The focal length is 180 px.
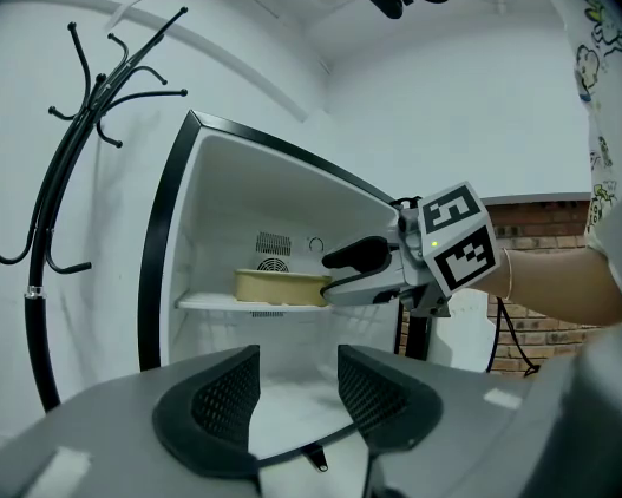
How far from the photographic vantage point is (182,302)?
6.42 inches

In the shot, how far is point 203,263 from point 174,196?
21.3 centimetres

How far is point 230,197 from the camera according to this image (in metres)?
0.302

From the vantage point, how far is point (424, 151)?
28.10 inches

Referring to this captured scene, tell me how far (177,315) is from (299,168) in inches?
9.51

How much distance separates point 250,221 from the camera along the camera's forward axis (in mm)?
378

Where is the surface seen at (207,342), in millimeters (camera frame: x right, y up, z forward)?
(-213, -192, 302)

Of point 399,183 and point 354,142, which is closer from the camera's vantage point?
point 399,183

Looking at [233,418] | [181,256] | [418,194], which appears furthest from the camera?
[418,194]

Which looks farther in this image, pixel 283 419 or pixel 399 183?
pixel 399 183

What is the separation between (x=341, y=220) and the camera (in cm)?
39.7

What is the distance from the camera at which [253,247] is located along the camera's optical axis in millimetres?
382

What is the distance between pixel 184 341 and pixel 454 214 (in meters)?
0.372

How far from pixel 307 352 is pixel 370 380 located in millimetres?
426

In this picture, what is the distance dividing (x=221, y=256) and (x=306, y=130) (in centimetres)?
98.7

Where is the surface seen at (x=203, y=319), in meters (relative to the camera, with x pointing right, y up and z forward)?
(-0.217, -0.140, 0.307)

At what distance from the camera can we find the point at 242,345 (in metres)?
0.341

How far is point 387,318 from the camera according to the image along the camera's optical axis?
12.91 inches

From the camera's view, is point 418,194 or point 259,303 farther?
point 418,194

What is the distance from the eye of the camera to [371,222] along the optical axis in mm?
381

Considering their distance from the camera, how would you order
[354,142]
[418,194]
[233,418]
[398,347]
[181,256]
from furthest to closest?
1. [354,142]
2. [418,194]
3. [398,347]
4. [181,256]
5. [233,418]

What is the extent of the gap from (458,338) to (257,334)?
1.458 ft

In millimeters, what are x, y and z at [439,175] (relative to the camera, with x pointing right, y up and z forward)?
(559, 326, 663)
